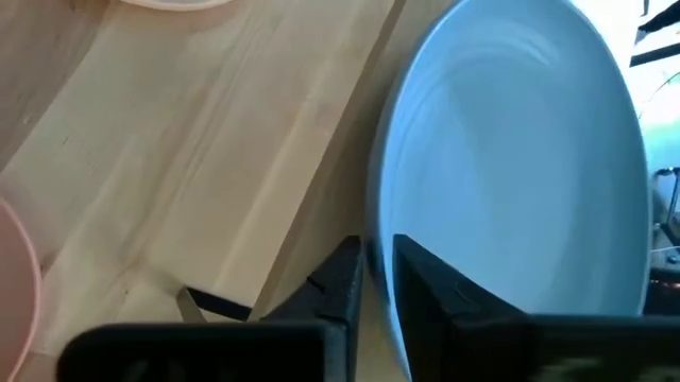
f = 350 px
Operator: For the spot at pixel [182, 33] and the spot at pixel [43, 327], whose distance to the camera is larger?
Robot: The spot at pixel [182, 33].
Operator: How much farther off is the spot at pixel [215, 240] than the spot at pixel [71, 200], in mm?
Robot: 42 mm.
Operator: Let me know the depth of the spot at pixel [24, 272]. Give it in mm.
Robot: 184 mm.
